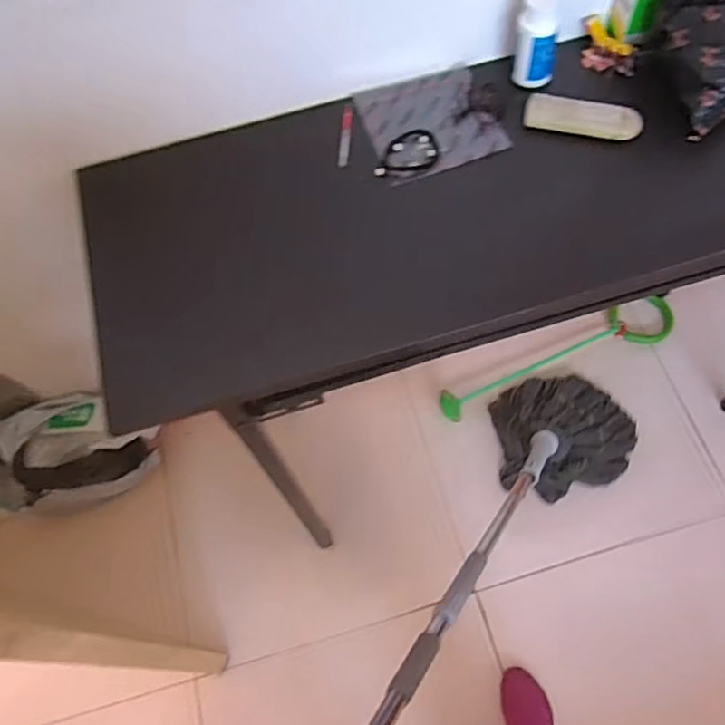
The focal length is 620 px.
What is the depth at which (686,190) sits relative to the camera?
0.859m

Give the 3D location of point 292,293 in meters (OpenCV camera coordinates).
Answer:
(-0.088, -0.084, 0.814)

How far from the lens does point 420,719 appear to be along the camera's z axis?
124.3 centimetres

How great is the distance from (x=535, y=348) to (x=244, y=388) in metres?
0.907

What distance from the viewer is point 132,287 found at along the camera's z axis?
0.775 metres

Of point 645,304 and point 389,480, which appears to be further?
point 645,304

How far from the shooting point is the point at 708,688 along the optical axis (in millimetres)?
1285

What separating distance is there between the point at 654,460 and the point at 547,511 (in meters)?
0.259

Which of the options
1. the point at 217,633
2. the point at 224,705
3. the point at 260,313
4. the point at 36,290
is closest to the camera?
the point at 260,313

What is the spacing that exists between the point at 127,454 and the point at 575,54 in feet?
3.542

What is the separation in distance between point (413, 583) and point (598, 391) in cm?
60.1

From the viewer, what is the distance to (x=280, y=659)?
1231 mm

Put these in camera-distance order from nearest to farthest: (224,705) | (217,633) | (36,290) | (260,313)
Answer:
(260,313)
(224,705)
(217,633)
(36,290)

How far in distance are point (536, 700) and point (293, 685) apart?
0.484 m

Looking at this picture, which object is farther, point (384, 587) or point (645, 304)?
point (645, 304)

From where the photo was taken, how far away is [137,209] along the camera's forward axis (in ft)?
2.680

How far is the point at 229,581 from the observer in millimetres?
1320

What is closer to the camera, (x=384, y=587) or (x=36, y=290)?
(x=384, y=587)

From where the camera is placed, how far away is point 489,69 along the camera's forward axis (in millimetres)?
887

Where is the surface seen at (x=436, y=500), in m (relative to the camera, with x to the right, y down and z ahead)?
(0.160, 0.302, 1.305)

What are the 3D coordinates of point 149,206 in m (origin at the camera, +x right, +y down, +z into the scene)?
(-0.266, -0.191, 0.822)

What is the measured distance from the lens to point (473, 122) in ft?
2.782

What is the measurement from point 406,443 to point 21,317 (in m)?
0.893
